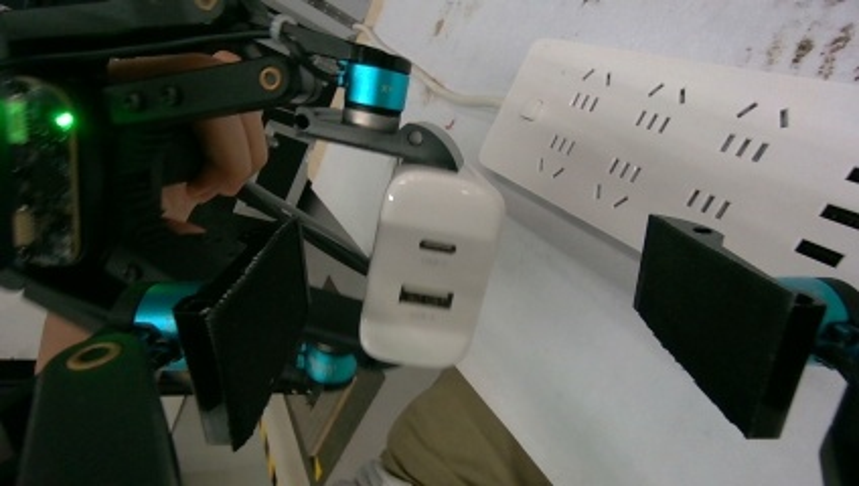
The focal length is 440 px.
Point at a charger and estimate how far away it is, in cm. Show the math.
Location: (442, 207)
Edge pixels: (411, 362), (450, 172)
Span in pixels = sqrt((450 - 411)^2 + (362 - 172)^2) = 194 px
True span ≈ 5.3 cm
Depth = focal length * true span / span in pixels = 440 * 5.3 / 194 = 12.0 cm
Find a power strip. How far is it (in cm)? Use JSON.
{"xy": [633, 134], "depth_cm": 21.2}
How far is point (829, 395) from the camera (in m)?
0.162
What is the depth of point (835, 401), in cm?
16.0
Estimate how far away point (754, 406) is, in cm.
7.2
